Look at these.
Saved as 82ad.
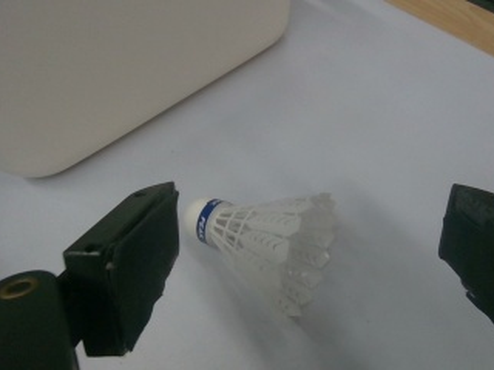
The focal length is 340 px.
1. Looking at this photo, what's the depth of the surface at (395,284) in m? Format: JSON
{"estimate_m": 0.179}
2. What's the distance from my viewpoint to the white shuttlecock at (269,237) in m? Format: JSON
{"estimate_m": 0.146}
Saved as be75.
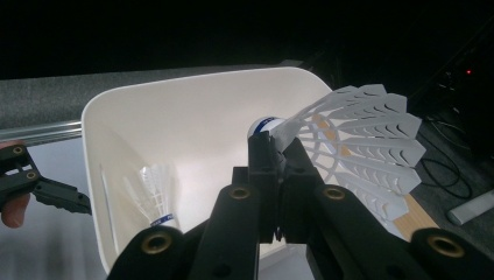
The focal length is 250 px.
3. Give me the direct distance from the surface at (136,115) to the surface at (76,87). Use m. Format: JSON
{"estimate_m": 1.264}
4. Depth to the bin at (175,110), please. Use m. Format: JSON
{"estimate_m": 0.283}
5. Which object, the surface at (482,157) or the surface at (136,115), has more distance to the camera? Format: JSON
{"estimate": "surface at (482,157)"}
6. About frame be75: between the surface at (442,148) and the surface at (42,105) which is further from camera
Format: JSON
{"estimate": "surface at (442,148)"}
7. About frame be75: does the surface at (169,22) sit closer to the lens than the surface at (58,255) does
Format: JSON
{"estimate": false}
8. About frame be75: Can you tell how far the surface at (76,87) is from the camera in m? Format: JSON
{"estimate_m": 1.259}
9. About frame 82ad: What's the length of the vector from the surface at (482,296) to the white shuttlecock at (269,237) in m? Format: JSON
{"estimate_m": 0.085}
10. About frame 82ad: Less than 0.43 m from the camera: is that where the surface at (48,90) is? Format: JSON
{"estimate": true}
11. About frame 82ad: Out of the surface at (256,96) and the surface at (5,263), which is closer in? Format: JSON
{"estimate": "surface at (5,263)"}
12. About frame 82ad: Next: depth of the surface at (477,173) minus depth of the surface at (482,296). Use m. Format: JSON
{"estimate_m": 0.137}
